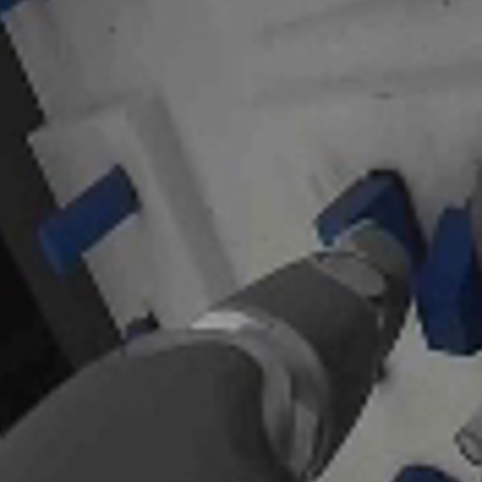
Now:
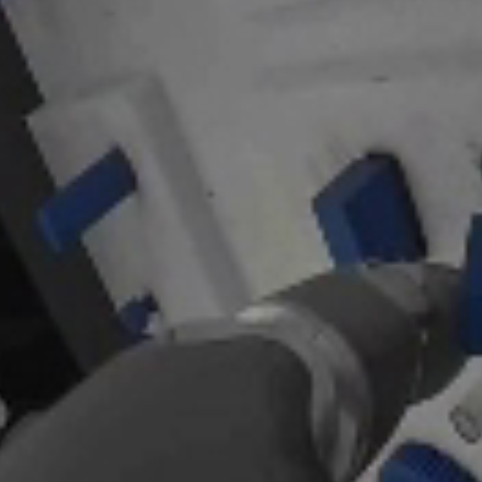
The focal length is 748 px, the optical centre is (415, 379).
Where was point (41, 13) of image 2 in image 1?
[42, 30]
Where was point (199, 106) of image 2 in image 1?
[201, 124]
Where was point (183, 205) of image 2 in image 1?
[184, 223]
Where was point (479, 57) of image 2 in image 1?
out of view
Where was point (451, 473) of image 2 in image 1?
out of view
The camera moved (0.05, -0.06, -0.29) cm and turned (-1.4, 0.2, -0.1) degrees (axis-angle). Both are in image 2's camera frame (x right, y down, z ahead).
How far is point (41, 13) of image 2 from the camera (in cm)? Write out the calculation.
In image 1: (42, 30)
Lens distortion: too large to triangulate
Estimated depth ≈ 29.6 cm
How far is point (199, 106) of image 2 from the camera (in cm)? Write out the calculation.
In image 1: (201, 124)
Lens distortion: too large to triangulate
Estimated depth ≈ 23.4 cm
